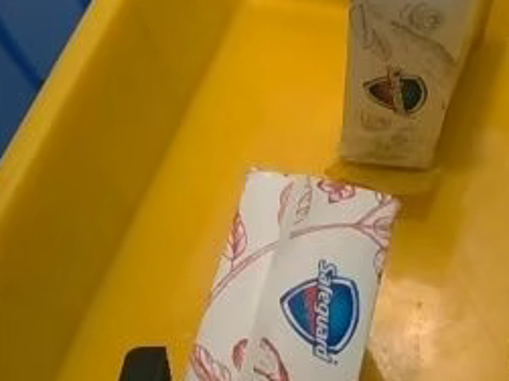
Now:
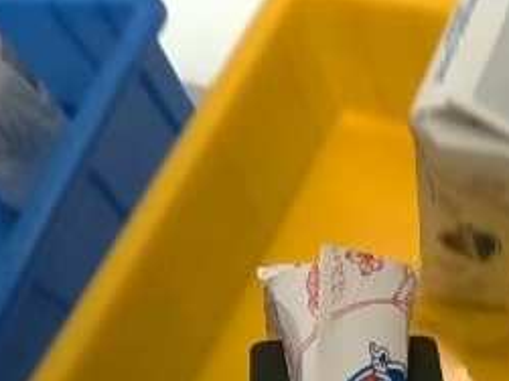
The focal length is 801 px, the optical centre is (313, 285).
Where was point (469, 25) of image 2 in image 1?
out of view
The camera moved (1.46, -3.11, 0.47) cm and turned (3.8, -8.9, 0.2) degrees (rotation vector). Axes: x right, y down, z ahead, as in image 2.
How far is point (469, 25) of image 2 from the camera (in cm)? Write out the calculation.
In image 1: out of view, so can't triangulate
Estimated depth ≈ 19.7 cm
